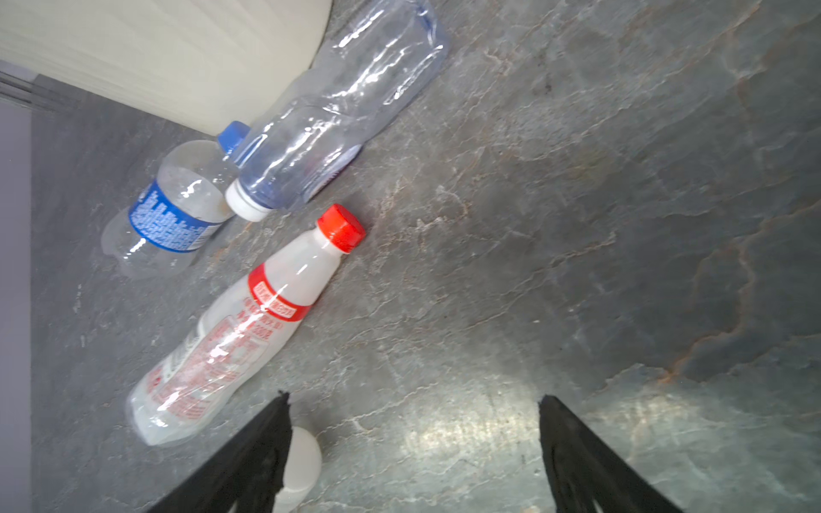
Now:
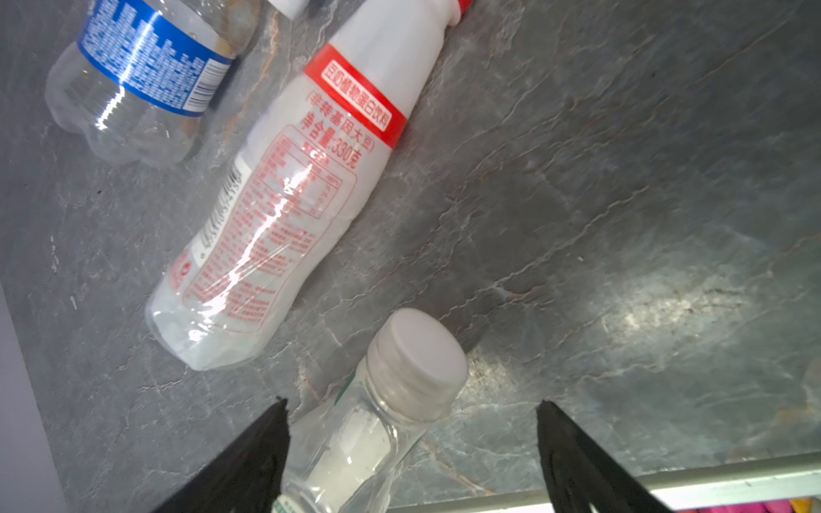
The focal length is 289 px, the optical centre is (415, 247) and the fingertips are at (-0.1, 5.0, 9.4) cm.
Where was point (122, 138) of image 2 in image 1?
[141, 267]
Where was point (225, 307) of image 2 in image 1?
[175, 410]
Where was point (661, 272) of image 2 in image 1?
[438, 440]
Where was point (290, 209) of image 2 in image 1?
[223, 360]
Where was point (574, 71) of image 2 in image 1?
[409, 299]
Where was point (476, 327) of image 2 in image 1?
[339, 445]
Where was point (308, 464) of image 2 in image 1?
out of view
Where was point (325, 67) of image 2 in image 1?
[256, 284]
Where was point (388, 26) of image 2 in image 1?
[298, 262]
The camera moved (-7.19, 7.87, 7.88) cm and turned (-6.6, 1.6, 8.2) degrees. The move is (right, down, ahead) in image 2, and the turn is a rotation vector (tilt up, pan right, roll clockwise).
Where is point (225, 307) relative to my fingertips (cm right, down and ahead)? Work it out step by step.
Same point in image 1: (175, 410)
Lens distortion: small, but non-square pixels can throw off triangulation
Depth ≈ 12.4 cm
Right of the camera ≈ -8.2 cm
Down from the camera ≈ 2.4 cm
Offset = (right, down, depth) − fingertips = (-8.2, 2.4, 12.4) − (-0.1, 5.0, 9.4) = (-8.1, -2.6, 3.0) cm
Between the fingers? no
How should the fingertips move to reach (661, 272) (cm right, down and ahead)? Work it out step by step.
Same point in image 1: (438, 440)
Lens distortion: small
With the camera's turn undone = (438, 440) rotated by (6.6, -1.6, -8.2) degrees = (452, 391)
Shift in x = 452 − 661 = -209 px
Pixels from centre = 452 − 415 = 37 px
Depth = (focal length × move right − pixels from centre × move ahead) ÷ shift = (289 × (-7.19) − 37 × 7.88) ÷ (-209) = (-2077.91 − 291.56) ÷ (-209) = -2369.47 ÷ (-209) = 11.3 cm
Right of the camera = (x − centre x) × depth ÷ focal length = (661 − 415) × 11.3 ÷ 289 = 9.6 cm
Down from the camera = (y − centre y) × depth ÷ focal length = (272 − 247) × 11.3 ÷ 289 = 1.0 cm
Offset = (right, down, depth) − fingertips = (9.6, 1.0, 11.3) − (-0.1, 5.0, 9.4) = (9.7, -4.0, 1.9) cm
Between the fingers? no
